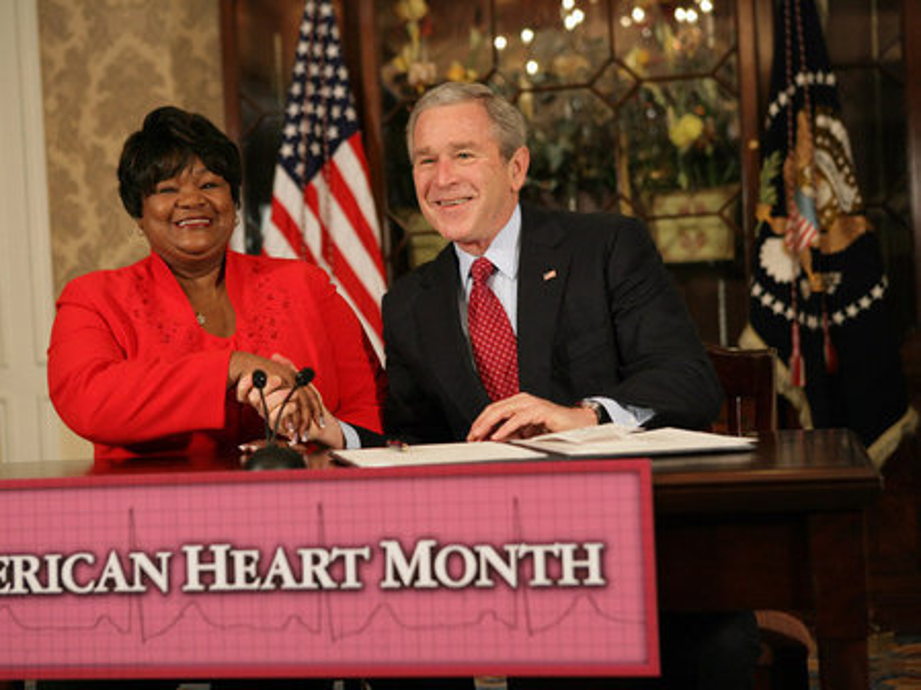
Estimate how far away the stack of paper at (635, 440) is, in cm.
322.4
